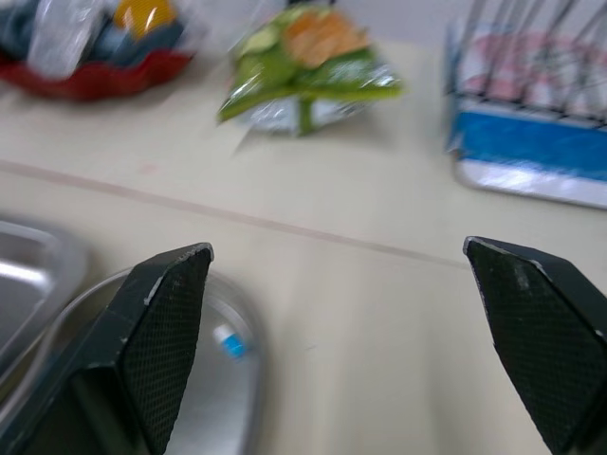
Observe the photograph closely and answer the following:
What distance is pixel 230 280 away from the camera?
0.230 m

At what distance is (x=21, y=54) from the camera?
34.3 centimetres

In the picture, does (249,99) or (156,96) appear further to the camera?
(156,96)

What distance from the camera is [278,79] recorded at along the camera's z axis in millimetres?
296

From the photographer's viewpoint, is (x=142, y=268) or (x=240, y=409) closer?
(x=142, y=268)

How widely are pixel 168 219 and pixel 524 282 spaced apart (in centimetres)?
23.8

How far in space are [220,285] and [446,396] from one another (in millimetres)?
132

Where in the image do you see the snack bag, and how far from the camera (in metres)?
(313, 67), 0.303 metres

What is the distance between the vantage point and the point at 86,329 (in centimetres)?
6.1

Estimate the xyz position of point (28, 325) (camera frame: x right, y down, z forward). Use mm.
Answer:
(-137, 48, 182)

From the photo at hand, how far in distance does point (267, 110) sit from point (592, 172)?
10.39 inches

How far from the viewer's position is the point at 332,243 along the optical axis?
25.9 centimetres

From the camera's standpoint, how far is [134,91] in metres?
0.371

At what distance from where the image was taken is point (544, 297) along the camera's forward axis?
68 millimetres

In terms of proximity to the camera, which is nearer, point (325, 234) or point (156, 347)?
point (156, 347)

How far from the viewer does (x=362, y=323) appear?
0.706ft

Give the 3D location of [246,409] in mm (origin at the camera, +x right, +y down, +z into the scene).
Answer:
(-28, 86, 176)

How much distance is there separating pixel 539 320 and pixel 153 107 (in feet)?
1.267
